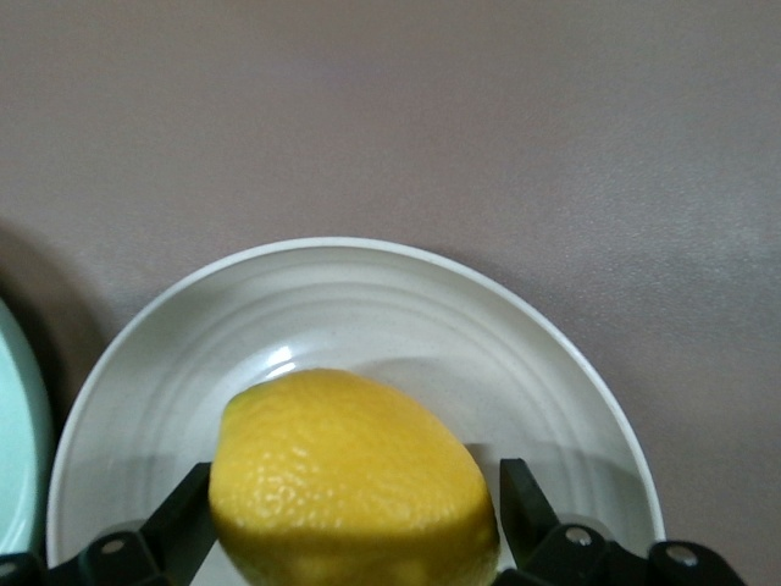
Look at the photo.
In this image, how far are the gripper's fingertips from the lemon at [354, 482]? Roughly 5.2 cm.
